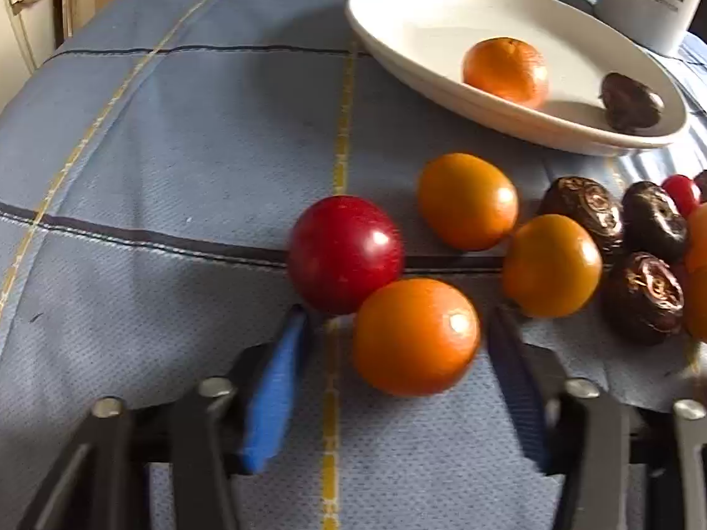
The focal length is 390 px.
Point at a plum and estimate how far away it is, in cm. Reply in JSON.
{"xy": [345, 253], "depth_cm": 11.1}
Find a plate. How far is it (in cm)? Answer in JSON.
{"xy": [403, 15], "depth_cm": 27.1}
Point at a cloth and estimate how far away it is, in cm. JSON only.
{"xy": [153, 133], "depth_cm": 17.5}
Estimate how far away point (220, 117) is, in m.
0.188
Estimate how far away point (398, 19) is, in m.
0.265
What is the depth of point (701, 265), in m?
0.145
